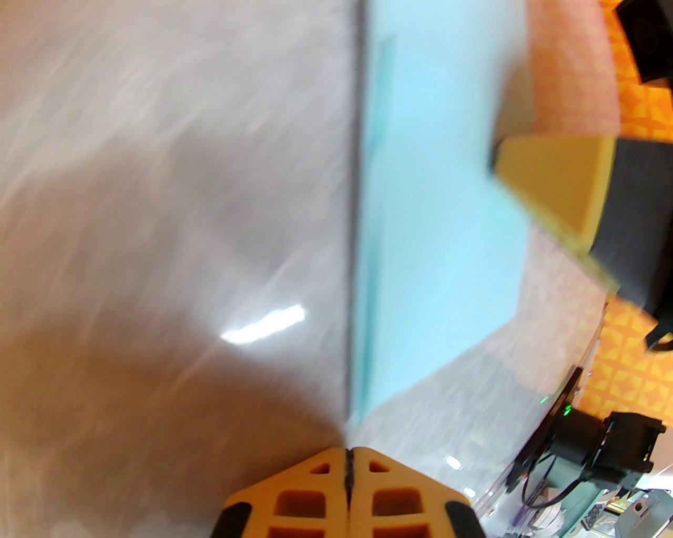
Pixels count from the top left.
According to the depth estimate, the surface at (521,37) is 4.1 inches from the camera.
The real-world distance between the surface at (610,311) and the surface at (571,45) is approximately 20.2 inches.
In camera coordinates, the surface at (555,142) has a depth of 3.2 inches.
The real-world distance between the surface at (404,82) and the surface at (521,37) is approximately 3.6 inches.
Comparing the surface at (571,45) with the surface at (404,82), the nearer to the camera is the surface at (404,82).
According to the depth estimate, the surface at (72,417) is 1.8 inches from the camera.
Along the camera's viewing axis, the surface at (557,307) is 8.0 inches out.
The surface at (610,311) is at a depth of 19.1 inches.
